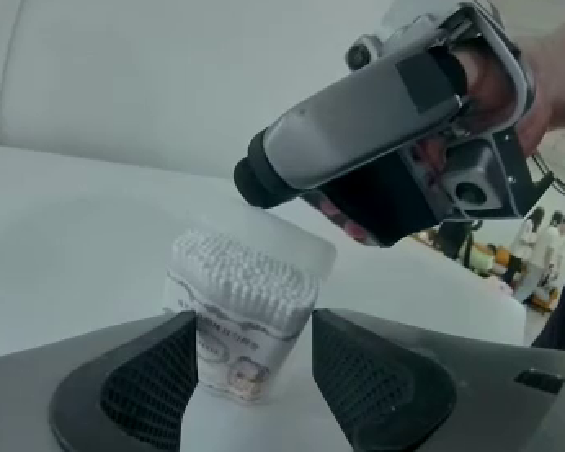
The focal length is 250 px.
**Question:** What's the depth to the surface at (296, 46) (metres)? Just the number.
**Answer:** 0.606

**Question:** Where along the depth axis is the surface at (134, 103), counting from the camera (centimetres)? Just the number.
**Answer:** 42.9

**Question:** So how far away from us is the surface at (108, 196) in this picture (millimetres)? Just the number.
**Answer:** 306

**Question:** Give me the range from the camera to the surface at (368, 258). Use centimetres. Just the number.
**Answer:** 42.7

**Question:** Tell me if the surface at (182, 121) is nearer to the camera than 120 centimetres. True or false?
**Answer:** true

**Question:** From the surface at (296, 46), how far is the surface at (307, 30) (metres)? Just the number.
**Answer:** 0.072

